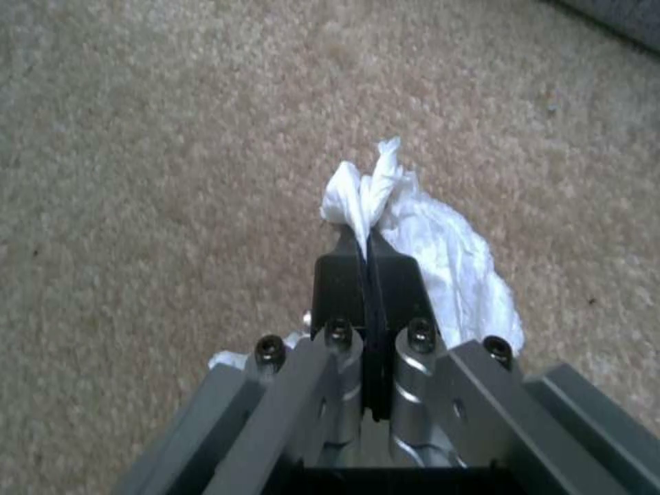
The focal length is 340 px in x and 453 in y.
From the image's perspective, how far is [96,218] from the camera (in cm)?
14.1

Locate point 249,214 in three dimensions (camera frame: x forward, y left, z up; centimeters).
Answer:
(14.5, 3.6, 1.1)

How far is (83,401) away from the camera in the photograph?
0.400 feet

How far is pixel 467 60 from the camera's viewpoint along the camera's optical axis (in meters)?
0.172

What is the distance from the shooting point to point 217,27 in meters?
0.170

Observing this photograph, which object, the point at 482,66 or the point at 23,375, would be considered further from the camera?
the point at 482,66

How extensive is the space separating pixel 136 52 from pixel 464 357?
179 mm

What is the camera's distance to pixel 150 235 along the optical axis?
0.140m

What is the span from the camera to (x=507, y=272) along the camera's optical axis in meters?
0.143

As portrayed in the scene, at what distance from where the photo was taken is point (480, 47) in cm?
17.5

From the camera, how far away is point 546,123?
0.164 metres

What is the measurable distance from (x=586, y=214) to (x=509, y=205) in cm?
3.6

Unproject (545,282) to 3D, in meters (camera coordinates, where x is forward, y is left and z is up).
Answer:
(0.144, -0.091, -0.011)

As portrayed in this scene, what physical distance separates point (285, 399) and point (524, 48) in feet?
0.605

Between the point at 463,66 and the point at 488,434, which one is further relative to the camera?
the point at 463,66

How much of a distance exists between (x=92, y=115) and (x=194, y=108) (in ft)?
0.152

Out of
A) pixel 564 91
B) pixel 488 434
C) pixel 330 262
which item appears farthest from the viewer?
pixel 564 91

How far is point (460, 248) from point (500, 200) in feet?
0.108

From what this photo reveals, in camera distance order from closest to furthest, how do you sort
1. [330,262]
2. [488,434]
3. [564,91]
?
[488,434]
[330,262]
[564,91]

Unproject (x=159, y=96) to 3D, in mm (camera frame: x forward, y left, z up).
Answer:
(158, 82, 54)

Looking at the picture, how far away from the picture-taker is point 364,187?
141mm

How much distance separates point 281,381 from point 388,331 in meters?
0.036

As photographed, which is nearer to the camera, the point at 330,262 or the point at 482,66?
the point at 330,262
